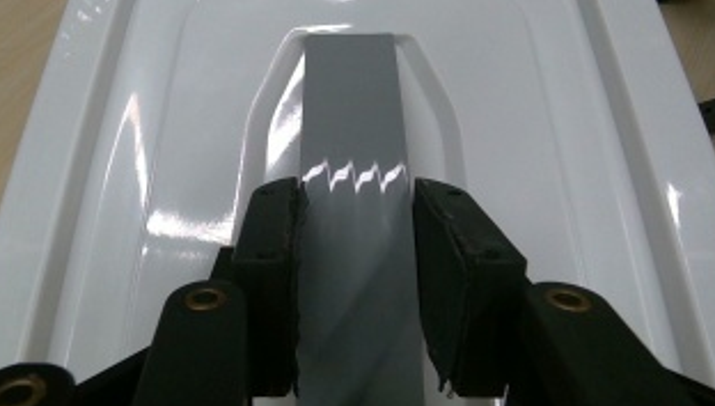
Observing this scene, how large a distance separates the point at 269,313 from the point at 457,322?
2.9 centimetres

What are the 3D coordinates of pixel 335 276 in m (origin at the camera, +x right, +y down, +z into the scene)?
(-0.004, 0.014, 0.095)

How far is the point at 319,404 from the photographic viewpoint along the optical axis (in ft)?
0.277

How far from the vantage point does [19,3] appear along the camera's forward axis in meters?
0.311

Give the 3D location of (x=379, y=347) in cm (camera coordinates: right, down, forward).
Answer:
(0.4, 2.6, 8.9)

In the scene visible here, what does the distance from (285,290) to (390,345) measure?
1.01 inches

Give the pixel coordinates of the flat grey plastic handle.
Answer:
[351, 118]

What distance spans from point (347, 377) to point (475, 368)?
0.072 ft

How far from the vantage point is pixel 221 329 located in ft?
0.205

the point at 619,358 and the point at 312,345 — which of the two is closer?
the point at 619,358

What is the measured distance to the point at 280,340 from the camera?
3.01 inches

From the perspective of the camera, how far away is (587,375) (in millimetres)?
58

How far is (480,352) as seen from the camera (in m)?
0.078

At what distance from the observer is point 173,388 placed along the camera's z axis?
0.053 metres

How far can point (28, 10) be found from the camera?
30.9cm

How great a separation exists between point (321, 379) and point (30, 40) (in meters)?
0.324
